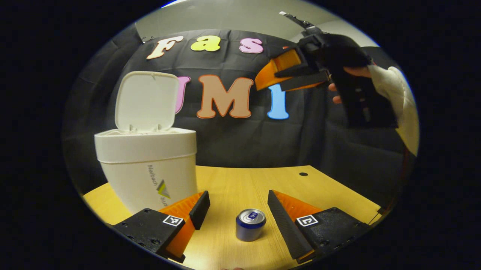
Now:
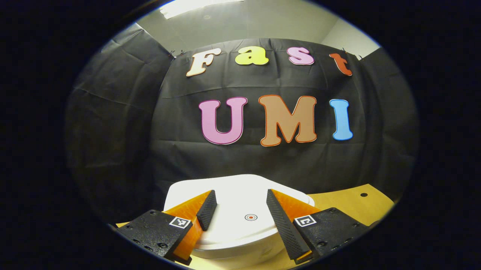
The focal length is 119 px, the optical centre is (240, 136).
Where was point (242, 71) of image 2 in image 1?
[194, 56]
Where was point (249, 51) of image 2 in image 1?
[206, 39]
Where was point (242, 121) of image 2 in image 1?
[183, 96]
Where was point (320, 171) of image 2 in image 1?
[254, 145]
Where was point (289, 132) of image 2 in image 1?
[224, 107]
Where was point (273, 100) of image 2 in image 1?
[211, 79]
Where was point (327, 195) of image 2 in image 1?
[262, 171]
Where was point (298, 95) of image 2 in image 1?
[236, 76]
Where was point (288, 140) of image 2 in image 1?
[222, 114]
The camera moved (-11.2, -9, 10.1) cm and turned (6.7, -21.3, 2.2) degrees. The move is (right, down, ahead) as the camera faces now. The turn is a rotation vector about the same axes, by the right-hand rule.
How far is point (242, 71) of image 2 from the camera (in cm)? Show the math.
Match in image 1: (194, 56)
Lens distortion: too large to triangulate
Depth by eye ≈ 64.2 cm
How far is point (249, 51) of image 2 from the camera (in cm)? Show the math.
Match in image 1: (206, 39)
Lens distortion: too large to triangulate
Depth by eye ≈ 64.2 cm
